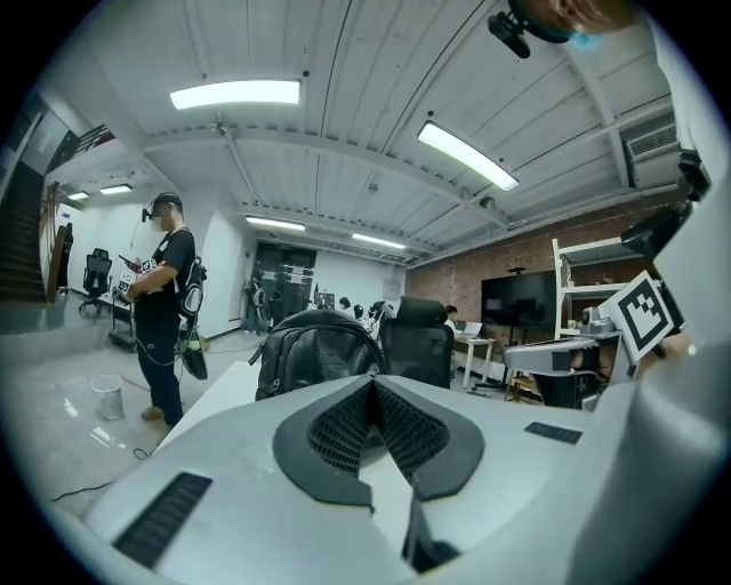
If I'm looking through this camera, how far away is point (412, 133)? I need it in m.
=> 1.42
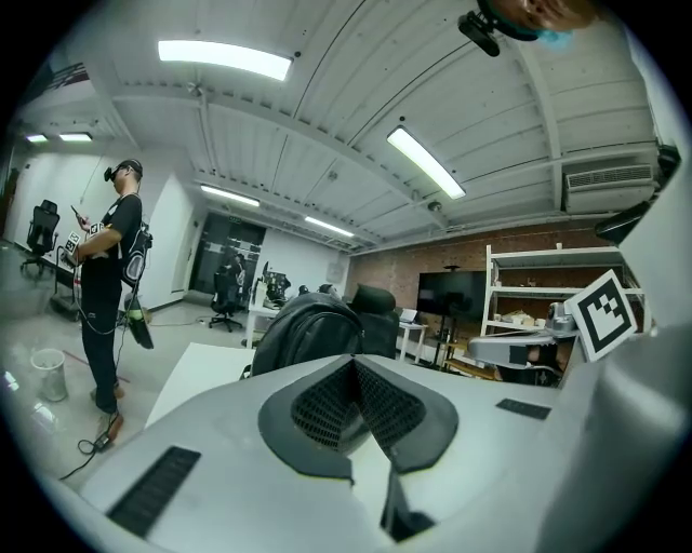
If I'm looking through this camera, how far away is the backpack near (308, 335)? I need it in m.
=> 0.27
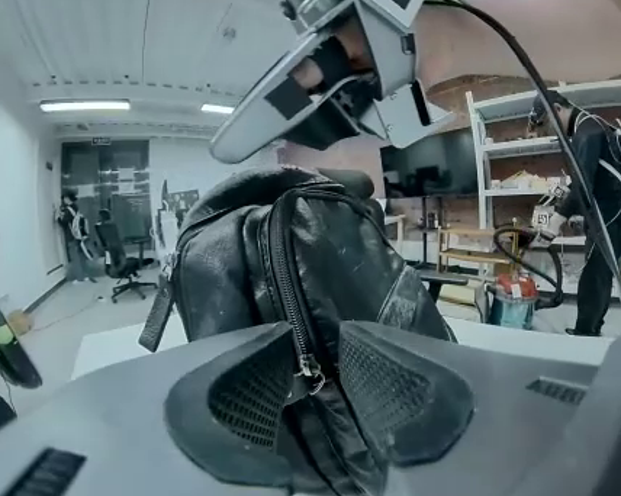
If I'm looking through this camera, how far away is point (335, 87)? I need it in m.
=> 0.11
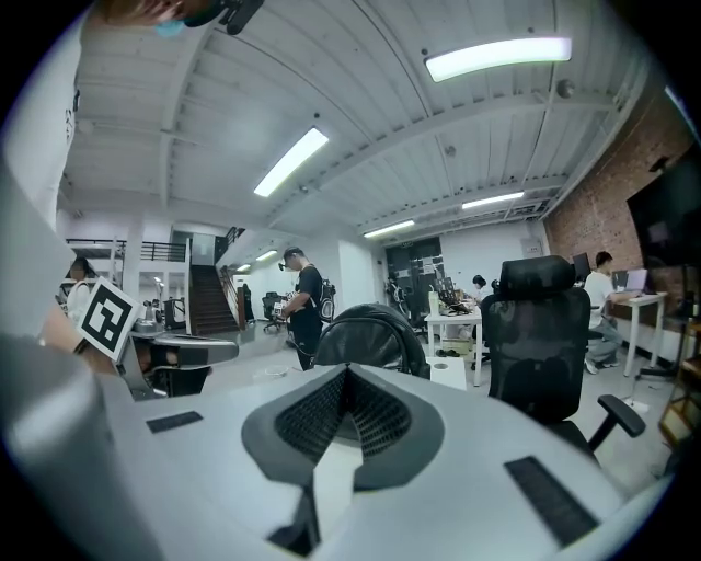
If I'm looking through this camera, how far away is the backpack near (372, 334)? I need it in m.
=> 0.36
